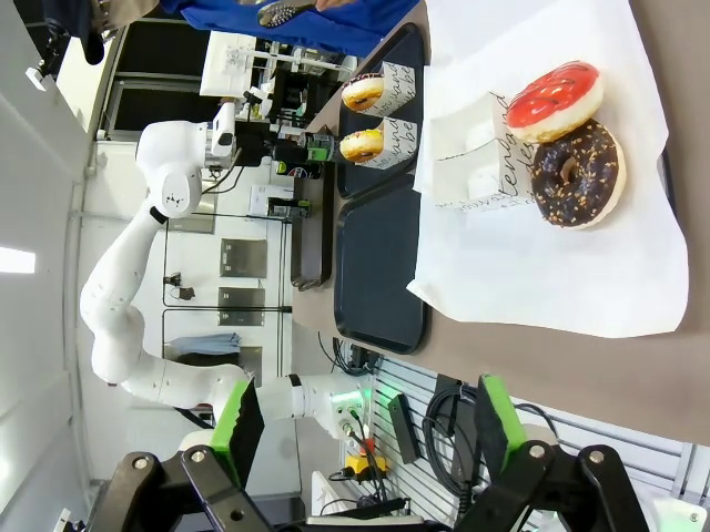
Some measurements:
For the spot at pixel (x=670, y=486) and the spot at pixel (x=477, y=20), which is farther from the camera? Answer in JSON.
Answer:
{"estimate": "spot at pixel (x=477, y=20)"}
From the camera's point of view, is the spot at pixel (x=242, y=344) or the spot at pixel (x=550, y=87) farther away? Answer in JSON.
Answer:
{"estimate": "spot at pixel (x=242, y=344)"}
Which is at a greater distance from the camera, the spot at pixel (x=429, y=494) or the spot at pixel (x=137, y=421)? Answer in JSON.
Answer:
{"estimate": "spot at pixel (x=137, y=421)"}
